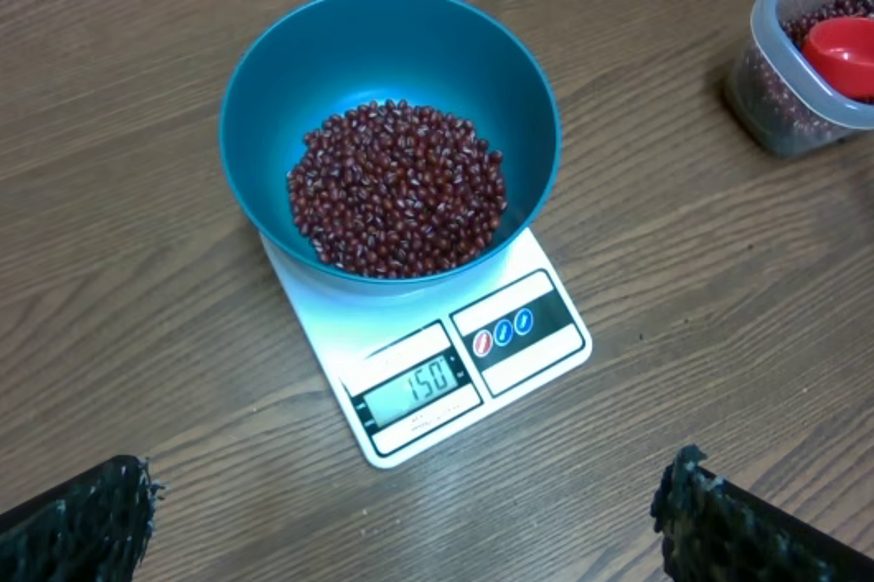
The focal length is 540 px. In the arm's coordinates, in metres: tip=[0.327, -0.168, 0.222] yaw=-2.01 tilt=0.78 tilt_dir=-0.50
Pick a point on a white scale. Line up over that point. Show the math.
White scale: at (434, 353)
Going straight down, the gripper lands at: (387, 481)
Offset right in the image ~ 0.025 m
Offset up in the image ~ 0.073 m
Image right, in the arm's axes = (cos(yaw), sin(yaw)) = (cos(-2.01), sin(-2.01)) = (-0.425, -0.905)
Image up, in the arm's axes = (-sin(yaw), cos(yaw)) = (0.905, -0.425)
Move = offset right * image right + offset up * image up = 0.025 * (-0.425, -0.905) + 0.073 * (0.905, -0.425) = (0.055, -0.054) m
Target = tip + move = (0.327, -0.168) + (0.055, -0.054) = (0.382, -0.222) m
Length of the move = sqrt(0.055**2 + (-0.054)**2) = 0.077 m
Already lined up (within 0.02 m)? 0.077 >= 0.02, so no
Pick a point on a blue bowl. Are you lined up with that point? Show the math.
Blue bowl: at (350, 51)
Going straight down, the gripper lands at: (387, 481)
Offset right in the image ~ -0.029 m
Offset up in the image ~ 0.239 m
Image right, in the arm's axes = (cos(yaw), sin(yaw)) = (cos(-2.01), sin(-2.01)) = (-0.425, -0.905)
Image up, in the arm's axes = (-sin(yaw), cos(yaw)) = (0.905, -0.425)
Move = offset right * image right + offset up * image up = -0.029 * (-0.425, -0.905) + 0.239 * (0.905, -0.425) = (0.229, -0.075) m
Target = tip + move = (0.327, -0.168) + (0.229, -0.075) = (0.556, -0.243) m
Length of the move = sqrt(0.229**2 + (-0.075)**2) = 0.241 m
Lined up (within 0.02 m)? 0.241 >= 0.02, so no
